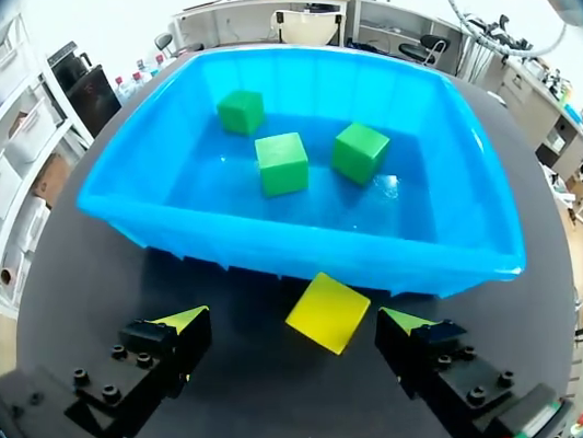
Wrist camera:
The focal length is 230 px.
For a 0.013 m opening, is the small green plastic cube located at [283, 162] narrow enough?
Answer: no
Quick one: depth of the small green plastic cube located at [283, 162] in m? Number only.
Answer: 0.135
